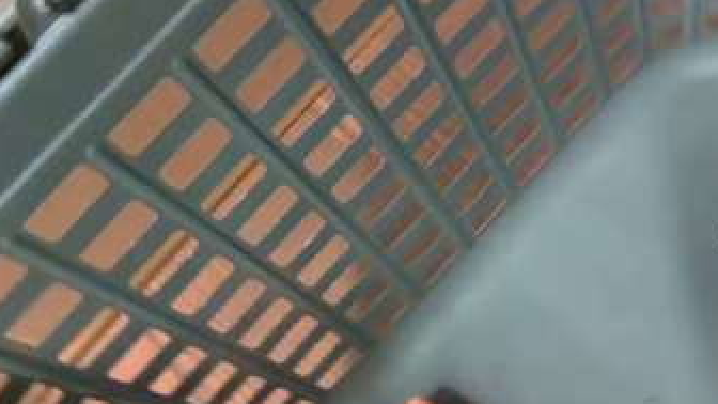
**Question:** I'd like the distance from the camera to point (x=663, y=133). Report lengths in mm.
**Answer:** Looks like 359 millimeters.

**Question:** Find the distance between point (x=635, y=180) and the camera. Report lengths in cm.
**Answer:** Roughly 35.4 centimeters.

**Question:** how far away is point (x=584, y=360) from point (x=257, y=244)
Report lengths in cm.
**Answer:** It comes to 17.0 centimeters.

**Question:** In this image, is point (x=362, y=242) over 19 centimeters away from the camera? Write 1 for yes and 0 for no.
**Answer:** 1

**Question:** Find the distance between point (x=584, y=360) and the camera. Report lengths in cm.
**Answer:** Estimated at 32.8 centimeters.

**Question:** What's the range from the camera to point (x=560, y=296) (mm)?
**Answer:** It's about 345 millimeters away.

